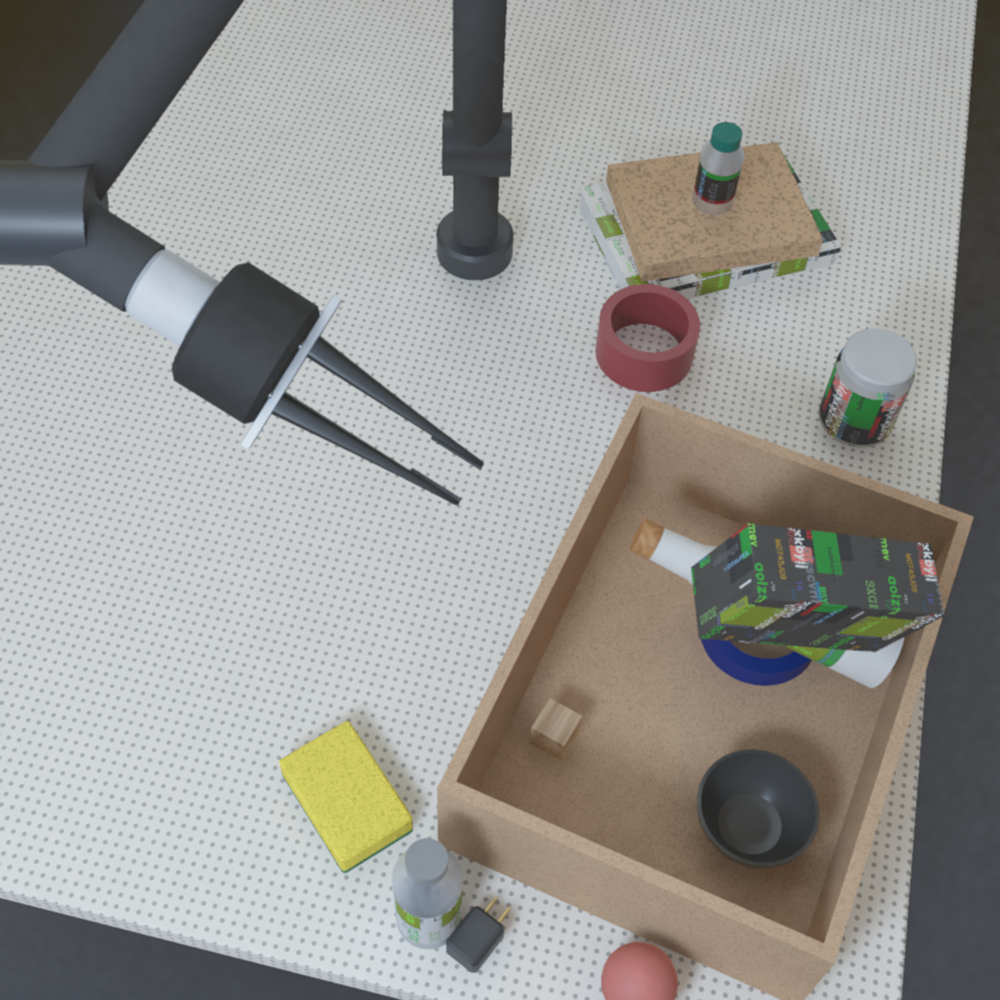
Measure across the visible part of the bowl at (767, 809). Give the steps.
True size ≈ 9.4 cm
Edges: (697, 809), (818, 809)
Size in the image = 818 - 697 = 121 px
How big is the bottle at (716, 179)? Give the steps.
True size ≈ 9.7 cm
Edges: (709, 214), (729, 122)
Size in the image = √((729 - 709)² + (214 - 122)²) = 94 px
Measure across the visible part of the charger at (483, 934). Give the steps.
True size ≈ 3.2 cm
Edges: (463, 919), (497, 945)
Size in the image = √((497 - 463)² + (945 - 919)²) = 43 px
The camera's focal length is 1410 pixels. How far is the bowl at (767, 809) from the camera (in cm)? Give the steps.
Distance = focal length · true size / size in the image = 1410 · 9.4 / 121 = 109.5 cm
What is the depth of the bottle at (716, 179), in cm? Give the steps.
Distance = focal length · true size / size in the image = 1410 · 9.7 / 94 = 145.5 cm
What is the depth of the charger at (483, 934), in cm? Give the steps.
Distance = focal length · true size / size in the image = 1410 · 3.2 / 43 = 104.9 cm
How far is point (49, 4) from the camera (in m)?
2.61
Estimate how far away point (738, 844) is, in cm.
111.9
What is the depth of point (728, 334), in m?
1.42
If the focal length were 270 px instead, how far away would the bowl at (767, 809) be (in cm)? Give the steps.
Distance = focal length · true size / size in the image = 270 · 9.4 / 121 = 21.0 cm
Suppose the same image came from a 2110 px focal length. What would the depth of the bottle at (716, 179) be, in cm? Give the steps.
Distance = focal length · true size / size in the image = 2110 · 9.7 / 94 = 217.7 cm
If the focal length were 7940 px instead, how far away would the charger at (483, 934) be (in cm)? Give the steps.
Distance = focal length · true size / size in the image = 7940 · 3.2 / 43 = 590.9 cm
